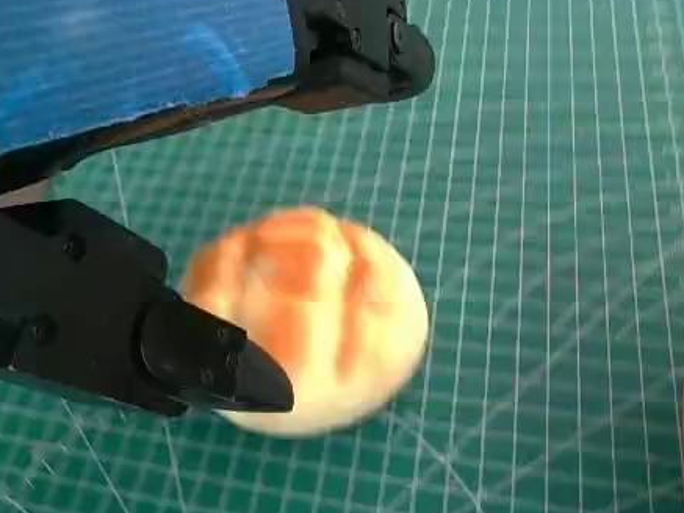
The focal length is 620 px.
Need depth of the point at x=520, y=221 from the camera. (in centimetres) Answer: It's 23.6 cm away.
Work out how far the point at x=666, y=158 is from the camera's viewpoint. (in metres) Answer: It's 0.247 m away.
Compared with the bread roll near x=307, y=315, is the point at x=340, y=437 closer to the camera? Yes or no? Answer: no
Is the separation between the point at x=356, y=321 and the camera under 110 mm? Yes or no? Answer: no
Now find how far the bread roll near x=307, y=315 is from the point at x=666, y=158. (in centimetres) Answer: Roughly 16.9 cm.
